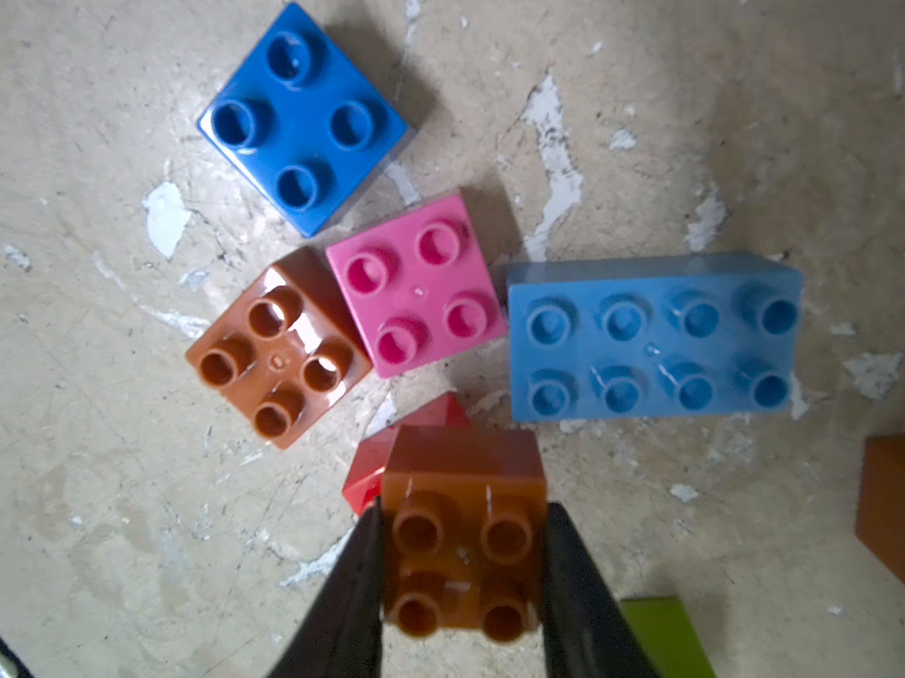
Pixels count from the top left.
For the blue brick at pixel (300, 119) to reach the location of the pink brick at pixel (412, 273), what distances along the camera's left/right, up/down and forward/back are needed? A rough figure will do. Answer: right by 0.02 m, then down by 0.03 m, then forward by 0.01 m
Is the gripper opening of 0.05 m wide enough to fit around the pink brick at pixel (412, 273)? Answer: yes
